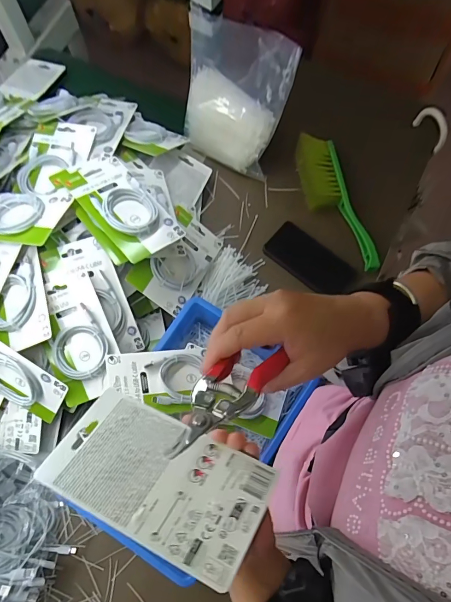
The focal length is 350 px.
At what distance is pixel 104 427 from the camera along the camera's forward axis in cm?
29.3

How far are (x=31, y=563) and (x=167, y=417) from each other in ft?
1.230

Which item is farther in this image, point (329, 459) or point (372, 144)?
point (372, 144)

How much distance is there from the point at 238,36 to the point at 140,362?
52.9cm

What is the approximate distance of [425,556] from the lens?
0.161m

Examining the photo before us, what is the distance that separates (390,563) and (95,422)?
251mm

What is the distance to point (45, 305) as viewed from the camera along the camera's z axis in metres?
0.518

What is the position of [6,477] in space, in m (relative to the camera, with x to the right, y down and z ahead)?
(-0.335, 0.274, 0.490)

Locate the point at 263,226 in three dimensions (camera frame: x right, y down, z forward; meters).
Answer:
(0.073, -0.120, 0.721)

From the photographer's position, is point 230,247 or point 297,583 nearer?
point 297,583

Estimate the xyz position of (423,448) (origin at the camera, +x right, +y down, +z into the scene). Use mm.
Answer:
(127, 96, 205)

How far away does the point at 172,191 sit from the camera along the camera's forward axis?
70.8cm

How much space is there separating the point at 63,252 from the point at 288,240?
1.271ft

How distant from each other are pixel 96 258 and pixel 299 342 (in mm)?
406

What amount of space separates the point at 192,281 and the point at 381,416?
1.386ft

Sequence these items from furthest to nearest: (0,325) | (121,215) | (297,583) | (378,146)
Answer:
(378,146), (121,215), (0,325), (297,583)

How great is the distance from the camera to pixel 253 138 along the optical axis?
0.732m

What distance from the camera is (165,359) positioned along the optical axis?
1.680 feet

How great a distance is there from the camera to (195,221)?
0.677m

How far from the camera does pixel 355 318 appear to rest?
0.901ft

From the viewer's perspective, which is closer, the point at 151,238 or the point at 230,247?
the point at 151,238

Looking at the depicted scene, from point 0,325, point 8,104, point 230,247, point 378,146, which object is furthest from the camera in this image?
point 378,146

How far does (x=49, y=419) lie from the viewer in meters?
0.515
